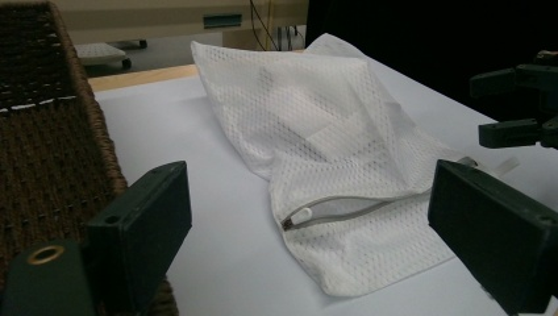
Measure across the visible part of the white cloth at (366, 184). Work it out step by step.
Real span ~ 27.3 cm
Edge pixels: (294, 53), (414, 272)
Span in the image = sqrt((414 - 294)**2 + (272 - 53)**2) = 250 px
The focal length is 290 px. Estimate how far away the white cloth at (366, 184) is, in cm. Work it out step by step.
Depth = focal length * real span / span in the image = 290 * 27.3 / 250 = 31.7 cm
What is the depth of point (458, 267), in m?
0.251
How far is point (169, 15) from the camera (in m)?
1.348
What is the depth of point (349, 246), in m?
0.254
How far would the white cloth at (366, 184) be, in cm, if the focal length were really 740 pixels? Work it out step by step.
Depth = focal length * real span / span in the image = 740 * 27.3 / 250 = 80.8 cm
